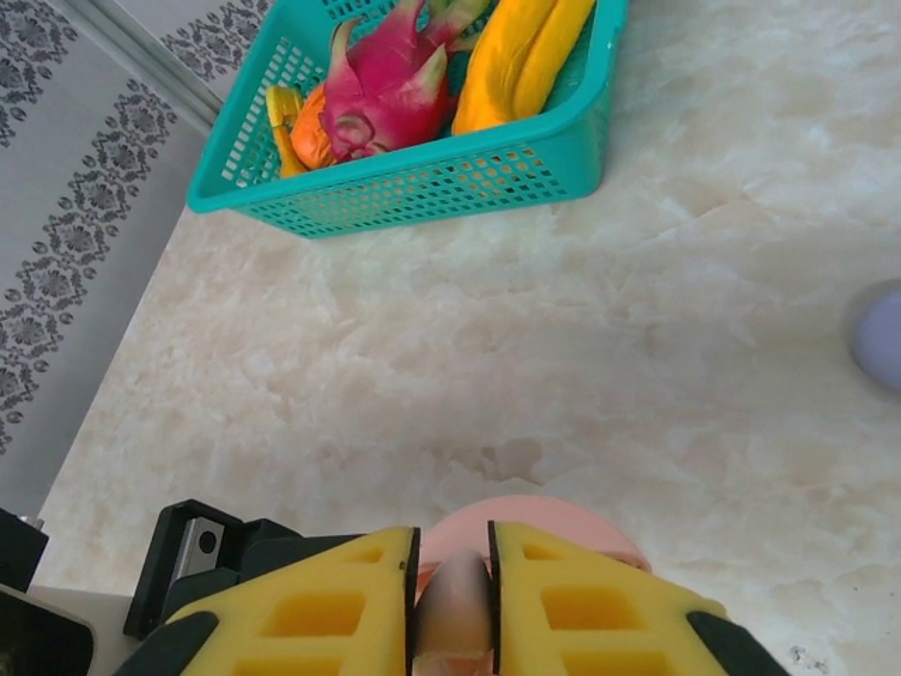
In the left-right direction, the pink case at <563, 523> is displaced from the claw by 2.1 cm to the right.
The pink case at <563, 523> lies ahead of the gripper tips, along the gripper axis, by 1.2 cm.
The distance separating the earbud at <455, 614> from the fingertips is 1.2 cm.
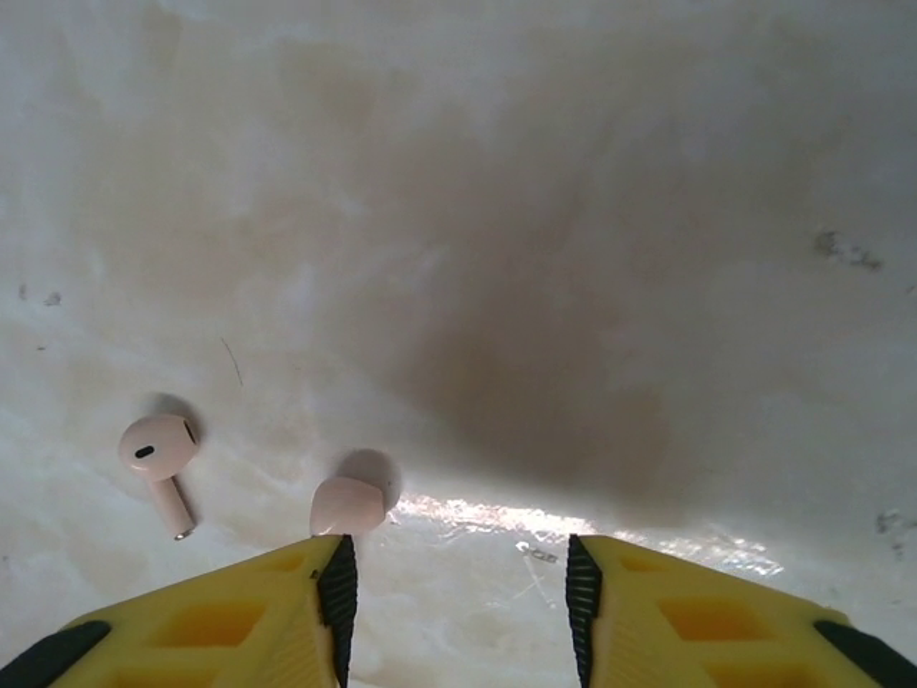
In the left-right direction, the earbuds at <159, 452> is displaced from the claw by 7.2 cm to the left.
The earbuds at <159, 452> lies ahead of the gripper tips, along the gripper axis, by 4.2 cm.
